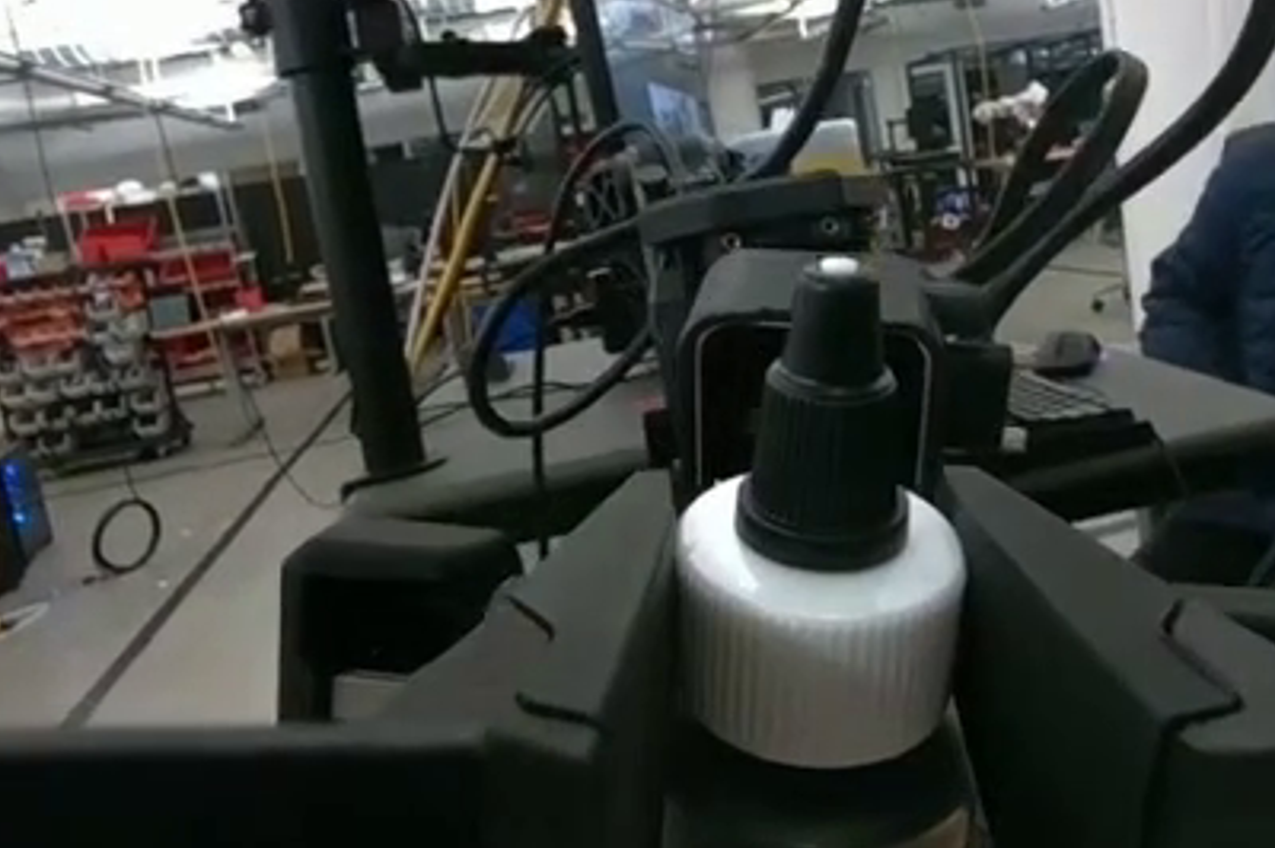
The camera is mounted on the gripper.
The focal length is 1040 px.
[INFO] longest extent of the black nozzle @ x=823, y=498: 2.6 cm
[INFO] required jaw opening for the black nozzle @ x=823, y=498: 1.2 cm
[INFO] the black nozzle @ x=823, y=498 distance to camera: 8.7 cm
